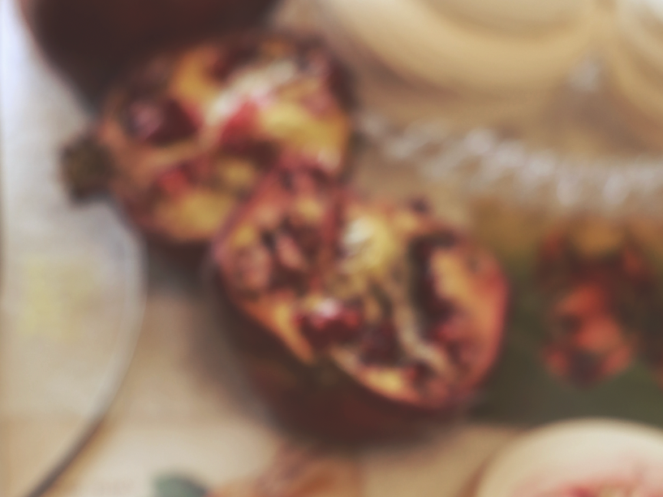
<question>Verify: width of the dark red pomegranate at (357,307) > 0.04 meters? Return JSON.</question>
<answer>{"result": true}</answer>
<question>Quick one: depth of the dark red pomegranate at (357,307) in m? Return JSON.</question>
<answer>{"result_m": 0.539}</answer>
